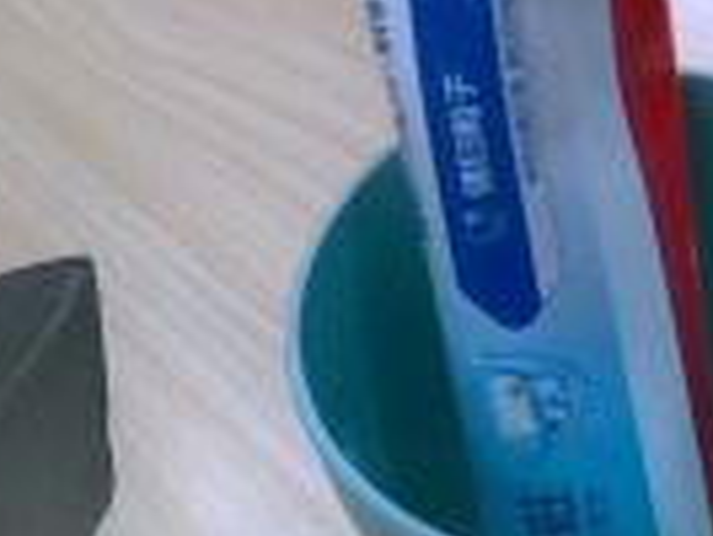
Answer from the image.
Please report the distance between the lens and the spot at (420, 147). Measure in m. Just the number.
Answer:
0.146
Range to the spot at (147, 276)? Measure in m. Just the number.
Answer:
0.319
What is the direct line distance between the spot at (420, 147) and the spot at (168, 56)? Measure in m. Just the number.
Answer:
0.261
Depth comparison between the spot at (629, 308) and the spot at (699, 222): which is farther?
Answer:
spot at (699, 222)
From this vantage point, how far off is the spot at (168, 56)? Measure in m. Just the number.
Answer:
0.392
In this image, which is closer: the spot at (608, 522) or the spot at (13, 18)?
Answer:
spot at (608, 522)
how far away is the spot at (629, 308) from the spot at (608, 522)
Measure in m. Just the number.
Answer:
0.029
